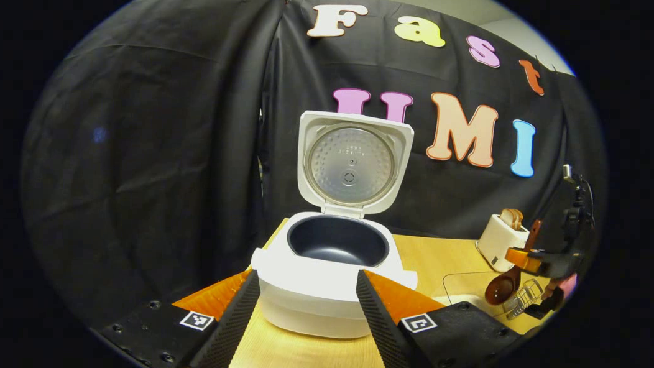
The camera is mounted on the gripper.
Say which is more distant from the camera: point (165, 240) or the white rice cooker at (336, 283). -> point (165, 240)
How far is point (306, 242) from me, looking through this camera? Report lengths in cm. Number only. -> 43.3
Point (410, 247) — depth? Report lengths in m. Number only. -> 0.606
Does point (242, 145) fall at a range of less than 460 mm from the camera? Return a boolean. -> false
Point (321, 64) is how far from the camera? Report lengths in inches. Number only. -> 27.3
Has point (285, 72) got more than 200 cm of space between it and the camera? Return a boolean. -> false
